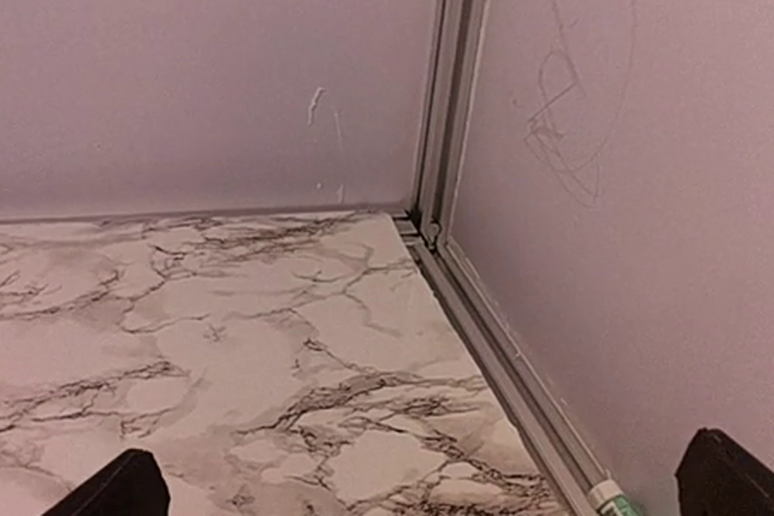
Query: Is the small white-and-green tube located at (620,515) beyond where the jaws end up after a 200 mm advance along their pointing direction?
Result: Nope
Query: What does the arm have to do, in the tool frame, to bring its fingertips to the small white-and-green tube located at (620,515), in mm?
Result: Right by 102 mm, down by 163 mm, forward by 90 mm
